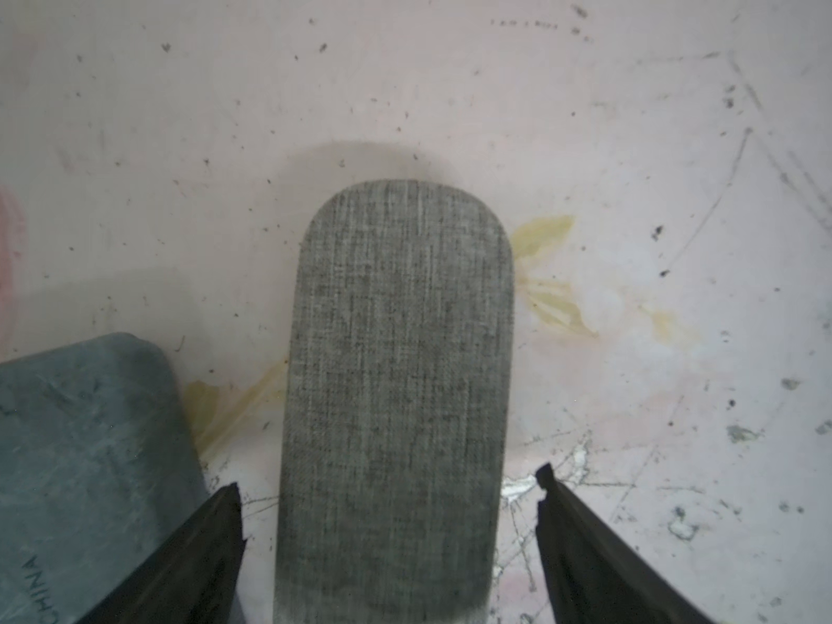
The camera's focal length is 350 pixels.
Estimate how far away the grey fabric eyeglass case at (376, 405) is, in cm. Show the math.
Real size ≈ 5.8 cm
Edge pixels: (286, 400), (507, 414)
Size in the image = √((507 - 286)² + (414 - 400)²) = 221 px
Distance = focal length · real size / size in the image = 350 · 5.8 / 221 = 9.2 cm
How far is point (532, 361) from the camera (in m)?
0.123
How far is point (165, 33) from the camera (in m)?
0.114
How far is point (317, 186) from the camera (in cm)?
11.9
